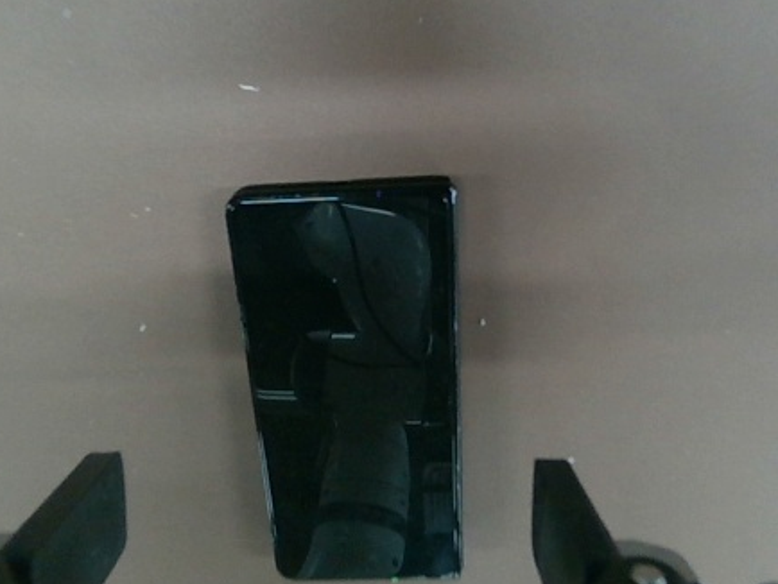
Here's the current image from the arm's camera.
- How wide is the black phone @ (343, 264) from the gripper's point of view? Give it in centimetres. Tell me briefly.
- 6.9 cm
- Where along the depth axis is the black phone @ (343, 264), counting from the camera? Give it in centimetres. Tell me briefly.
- 21.6 cm.
